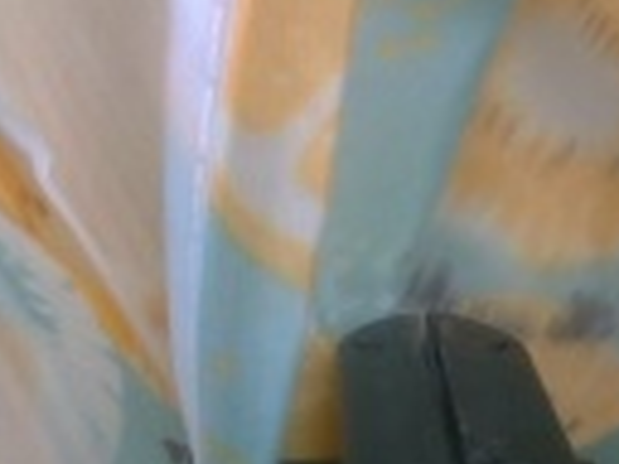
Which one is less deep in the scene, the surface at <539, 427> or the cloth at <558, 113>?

surface at <539, 427>

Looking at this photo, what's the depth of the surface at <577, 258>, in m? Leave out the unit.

0.110

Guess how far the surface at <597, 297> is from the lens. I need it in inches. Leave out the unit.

4.3

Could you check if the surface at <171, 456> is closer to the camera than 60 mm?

No.

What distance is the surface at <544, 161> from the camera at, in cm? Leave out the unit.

11.2

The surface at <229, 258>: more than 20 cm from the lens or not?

No.

